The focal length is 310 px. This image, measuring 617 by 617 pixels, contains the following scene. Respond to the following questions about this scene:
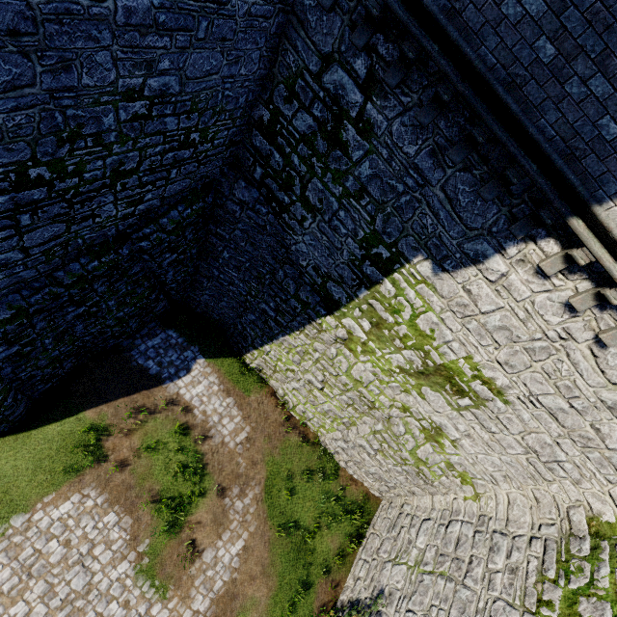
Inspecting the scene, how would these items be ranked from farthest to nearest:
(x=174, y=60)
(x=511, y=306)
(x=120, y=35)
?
(x=511, y=306)
(x=174, y=60)
(x=120, y=35)

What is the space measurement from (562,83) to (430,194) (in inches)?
108

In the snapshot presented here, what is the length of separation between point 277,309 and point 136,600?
10.8m

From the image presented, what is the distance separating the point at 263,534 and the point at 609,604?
415 inches

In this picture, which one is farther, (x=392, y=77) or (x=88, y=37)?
(x=392, y=77)

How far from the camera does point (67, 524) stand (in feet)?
33.2

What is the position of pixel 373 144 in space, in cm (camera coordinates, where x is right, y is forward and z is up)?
(152, 721, 384)

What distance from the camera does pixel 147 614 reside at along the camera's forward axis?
10.2m

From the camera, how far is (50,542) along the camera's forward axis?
9.79 metres

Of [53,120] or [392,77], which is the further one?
[392,77]

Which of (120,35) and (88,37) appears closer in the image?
(88,37)

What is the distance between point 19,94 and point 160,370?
10394 mm

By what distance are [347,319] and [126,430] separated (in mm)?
9163

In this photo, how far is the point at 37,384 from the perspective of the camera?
1031 cm

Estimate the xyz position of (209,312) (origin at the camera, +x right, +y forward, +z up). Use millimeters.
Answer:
(-4584, 14312, -201)

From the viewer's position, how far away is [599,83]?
14.6 ft

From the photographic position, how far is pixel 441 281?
26.6ft

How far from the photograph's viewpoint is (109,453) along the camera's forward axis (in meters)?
11.3

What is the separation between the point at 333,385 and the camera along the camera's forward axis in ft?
42.5

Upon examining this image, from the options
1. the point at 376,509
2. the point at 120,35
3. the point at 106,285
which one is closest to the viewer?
the point at 120,35

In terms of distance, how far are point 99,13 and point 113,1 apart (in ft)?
0.81

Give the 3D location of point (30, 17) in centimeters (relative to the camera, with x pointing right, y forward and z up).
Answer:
(-343, 381, 359)

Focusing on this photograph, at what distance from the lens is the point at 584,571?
820 cm
